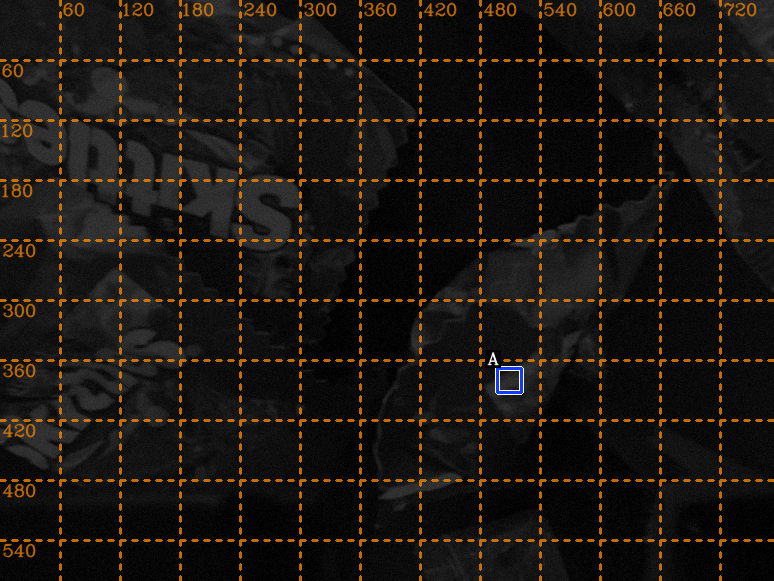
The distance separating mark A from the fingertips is 1.3 in.
